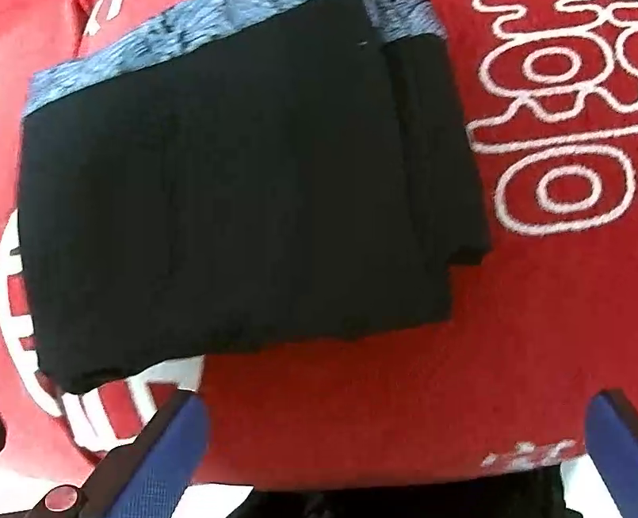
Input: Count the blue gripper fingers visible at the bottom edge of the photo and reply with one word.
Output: Two
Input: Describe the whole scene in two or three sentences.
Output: A folded black garment with a grey-blue patterned band along its top edge lies on a red fabric surface decorated with white designs. Blue and black gripper fingers reach in from the lower left and lower right. Something black and a bright white area show beneath the red fabric at the bottom.
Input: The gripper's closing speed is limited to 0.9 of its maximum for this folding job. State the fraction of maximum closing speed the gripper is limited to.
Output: 0.9 of maximum
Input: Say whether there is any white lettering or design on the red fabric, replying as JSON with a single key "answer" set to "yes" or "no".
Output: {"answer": "yes"}
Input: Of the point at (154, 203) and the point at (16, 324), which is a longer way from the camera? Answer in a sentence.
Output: Between the point at (154, 203) and the point at (16, 324), the one lying at greater depth is the point at (16, 324).
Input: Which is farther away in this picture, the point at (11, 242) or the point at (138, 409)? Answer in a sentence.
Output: Of the point at (11, 242) and the point at (138, 409), the more distant from the viewpoint is the point at (11, 242).
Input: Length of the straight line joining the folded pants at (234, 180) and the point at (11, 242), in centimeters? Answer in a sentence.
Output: The Euclidean distance from the folded pants at (234, 180) to the point at (11, 242) measures 32.4 centimetres.
